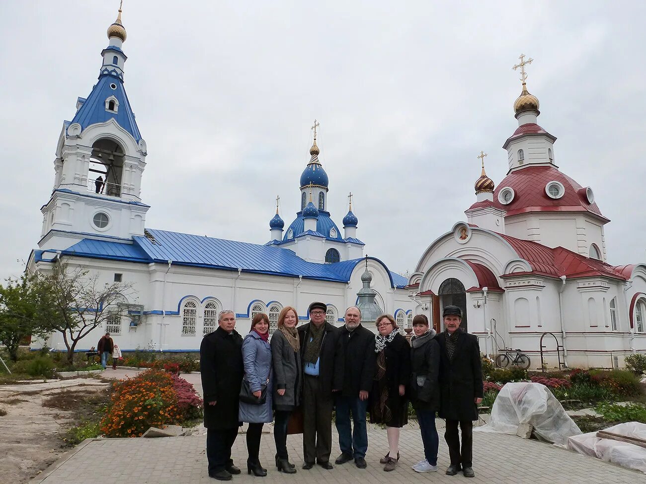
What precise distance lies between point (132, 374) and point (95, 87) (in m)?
15.9

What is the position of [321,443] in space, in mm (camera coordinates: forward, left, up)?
(5434, 21, -2416)

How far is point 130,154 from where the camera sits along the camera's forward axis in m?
23.0

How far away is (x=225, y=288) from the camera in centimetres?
2469

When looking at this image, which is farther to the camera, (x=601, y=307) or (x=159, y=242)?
(x=159, y=242)

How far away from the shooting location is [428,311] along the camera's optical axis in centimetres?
1942

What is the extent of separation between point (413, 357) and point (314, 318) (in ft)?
4.21

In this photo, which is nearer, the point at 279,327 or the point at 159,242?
the point at 279,327

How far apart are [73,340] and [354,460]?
48.3 ft

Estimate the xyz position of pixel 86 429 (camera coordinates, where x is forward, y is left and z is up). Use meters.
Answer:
(7.07, 3.69, -2.93)

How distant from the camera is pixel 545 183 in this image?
21.0 meters

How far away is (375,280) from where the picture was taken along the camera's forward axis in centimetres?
3161

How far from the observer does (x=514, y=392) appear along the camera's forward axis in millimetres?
7551

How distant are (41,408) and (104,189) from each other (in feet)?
54.9

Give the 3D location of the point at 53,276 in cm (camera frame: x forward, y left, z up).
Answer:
(1738, 1035, -134)

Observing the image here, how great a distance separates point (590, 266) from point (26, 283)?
22805 mm

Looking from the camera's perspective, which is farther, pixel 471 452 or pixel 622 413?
pixel 622 413

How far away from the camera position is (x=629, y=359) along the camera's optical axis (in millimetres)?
16094

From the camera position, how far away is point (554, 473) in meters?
5.27

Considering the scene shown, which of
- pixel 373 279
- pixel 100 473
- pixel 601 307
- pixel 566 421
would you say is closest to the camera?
pixel 100 473

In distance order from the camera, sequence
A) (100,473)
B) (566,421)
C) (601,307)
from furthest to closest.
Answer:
(601,307), (566,421), (100,473)

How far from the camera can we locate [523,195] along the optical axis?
21.2 m

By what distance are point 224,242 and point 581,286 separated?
19828mm
